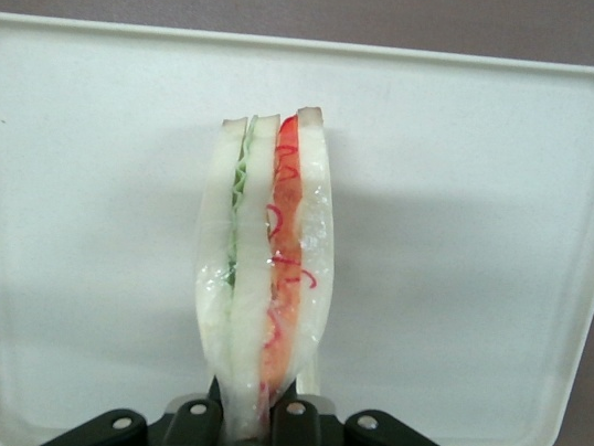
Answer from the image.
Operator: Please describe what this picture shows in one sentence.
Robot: The picture shows a black gripper at the lower edge and a sandwich with green and red fillings in clear wrapping, seen against a white tray.
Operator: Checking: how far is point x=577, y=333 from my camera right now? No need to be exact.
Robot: approx. 280mm
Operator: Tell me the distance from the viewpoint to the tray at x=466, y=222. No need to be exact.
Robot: approx. 260mm
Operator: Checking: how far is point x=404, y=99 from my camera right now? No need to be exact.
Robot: approx. 241mm
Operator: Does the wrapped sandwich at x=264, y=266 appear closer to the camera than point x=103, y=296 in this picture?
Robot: yes
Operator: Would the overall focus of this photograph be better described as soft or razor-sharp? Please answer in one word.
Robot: Soft
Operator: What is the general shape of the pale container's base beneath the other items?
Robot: The base appears to be broadly rectangular.
